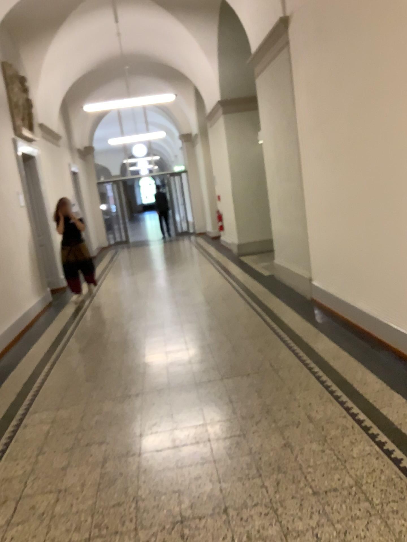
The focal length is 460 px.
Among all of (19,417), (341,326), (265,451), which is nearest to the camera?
(265,451)

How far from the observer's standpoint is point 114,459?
8.33 ft

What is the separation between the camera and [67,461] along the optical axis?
102 inches

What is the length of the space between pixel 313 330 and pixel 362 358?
0.78m

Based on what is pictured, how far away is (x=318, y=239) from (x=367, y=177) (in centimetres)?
129

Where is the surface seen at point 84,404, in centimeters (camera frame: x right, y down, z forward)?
(-86, 98, 331)

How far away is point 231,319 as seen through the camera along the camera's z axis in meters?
4.86

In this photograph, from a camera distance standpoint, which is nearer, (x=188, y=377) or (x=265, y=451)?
(x=265, y=451)

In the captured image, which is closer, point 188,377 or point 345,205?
point 188,377

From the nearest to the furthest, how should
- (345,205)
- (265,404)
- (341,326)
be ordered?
(265,404) < (345,205) < (341,326)

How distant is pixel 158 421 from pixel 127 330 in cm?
217

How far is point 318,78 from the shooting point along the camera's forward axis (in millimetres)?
4129

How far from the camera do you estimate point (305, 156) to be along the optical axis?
4773 millimetres

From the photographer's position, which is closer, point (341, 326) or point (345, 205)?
point (345, 205)

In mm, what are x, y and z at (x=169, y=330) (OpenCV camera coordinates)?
(-363, 637, 4777)

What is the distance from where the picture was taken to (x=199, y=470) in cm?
233

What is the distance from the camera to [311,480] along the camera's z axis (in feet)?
7.02

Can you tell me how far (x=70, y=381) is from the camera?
378 cm

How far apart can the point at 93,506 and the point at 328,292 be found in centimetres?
324

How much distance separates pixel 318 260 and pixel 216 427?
259 cm

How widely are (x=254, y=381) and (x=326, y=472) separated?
3.80 ft

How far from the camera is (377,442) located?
2.36 m

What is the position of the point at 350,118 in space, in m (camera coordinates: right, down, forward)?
(1.15, -1.19, 3.62)
